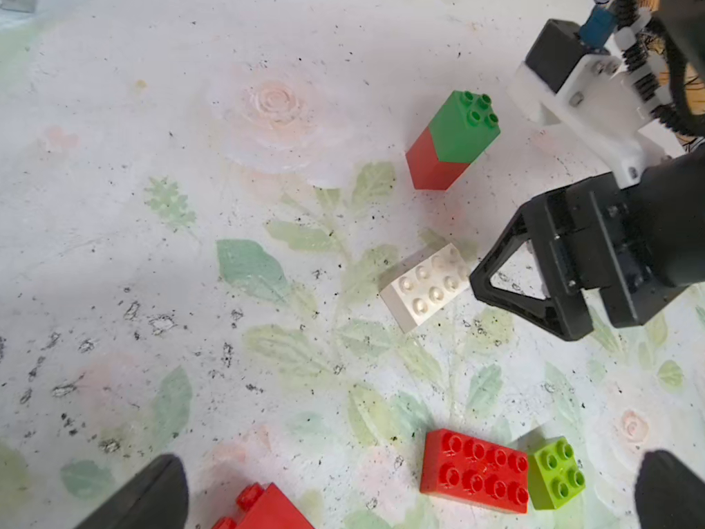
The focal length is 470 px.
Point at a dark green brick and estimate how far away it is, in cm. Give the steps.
Location: (462, 126)
Edge pixels: (437, 155), (490, 98)
Apparent size = sqrt((490 - 437)**2 + (155 - 98)**2) = 78 px
Real size ~ 5.4 cm
Depth = focal length * real size / apparent size = 470 * 5.4 / 78 = 32.5 cm
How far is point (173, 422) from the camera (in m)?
0.229
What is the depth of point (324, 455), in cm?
25.5
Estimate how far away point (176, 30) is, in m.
0.334
